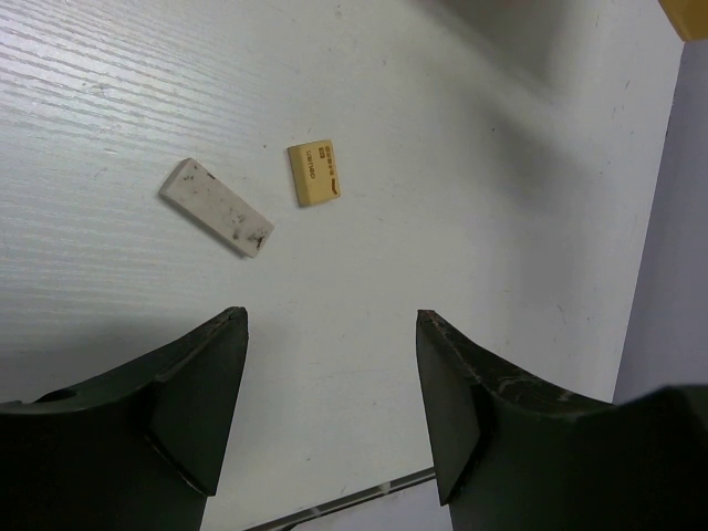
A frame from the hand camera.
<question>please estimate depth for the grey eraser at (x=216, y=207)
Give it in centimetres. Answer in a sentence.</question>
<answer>The grey eraser at (x=216, y=207) sits about 20.4 centimetres away.</answer>
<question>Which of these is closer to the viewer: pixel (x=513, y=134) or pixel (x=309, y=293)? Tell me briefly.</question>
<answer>Looks like pixel (x=309, y=293).</answer>
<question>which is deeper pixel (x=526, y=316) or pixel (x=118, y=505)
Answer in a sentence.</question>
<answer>Pixel (x=526, y=316) is farther.</answer>
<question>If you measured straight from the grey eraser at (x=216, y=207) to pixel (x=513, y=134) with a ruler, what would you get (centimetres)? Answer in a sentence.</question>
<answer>They're about 27.5 centimetres apart.</answer>
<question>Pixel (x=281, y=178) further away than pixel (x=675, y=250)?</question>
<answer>no</answer>
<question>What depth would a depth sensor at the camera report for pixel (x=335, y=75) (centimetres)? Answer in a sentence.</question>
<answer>I'd say 24.7 centimetres.</answer>
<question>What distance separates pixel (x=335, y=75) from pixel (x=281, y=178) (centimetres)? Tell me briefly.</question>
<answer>Straight line: 6.9 centimetres.</answer>
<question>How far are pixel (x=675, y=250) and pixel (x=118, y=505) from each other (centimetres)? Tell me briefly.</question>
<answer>approx 75.3 centimetres</answer>
